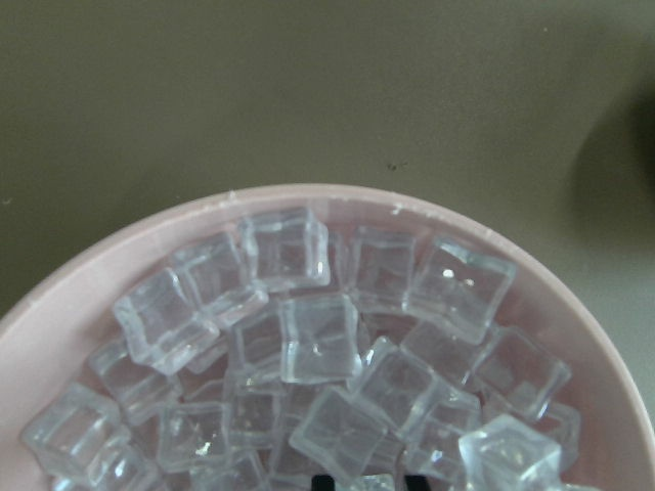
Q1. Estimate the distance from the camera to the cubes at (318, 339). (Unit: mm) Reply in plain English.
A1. Depth: 146 millimeters.

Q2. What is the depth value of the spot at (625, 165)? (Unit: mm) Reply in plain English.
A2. I'd estimate 239 millimeters.

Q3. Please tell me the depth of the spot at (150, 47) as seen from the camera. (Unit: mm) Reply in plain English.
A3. It's about 212 millimeters away.

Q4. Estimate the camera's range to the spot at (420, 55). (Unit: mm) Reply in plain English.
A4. Depth: 227 millimeters.

